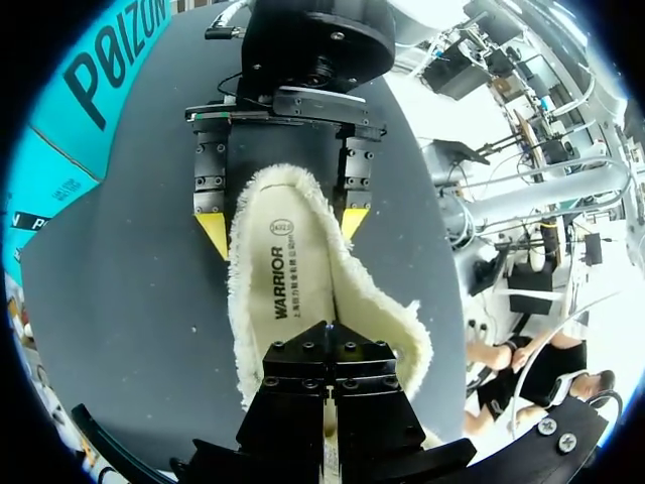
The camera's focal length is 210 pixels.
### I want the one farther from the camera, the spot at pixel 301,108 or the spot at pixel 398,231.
spot at pixel 398,231

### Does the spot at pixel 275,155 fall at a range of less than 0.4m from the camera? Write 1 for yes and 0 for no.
1

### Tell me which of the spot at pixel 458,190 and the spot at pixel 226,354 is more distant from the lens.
spot at pixel 458,190

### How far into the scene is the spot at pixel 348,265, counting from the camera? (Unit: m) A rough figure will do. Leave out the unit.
0.12

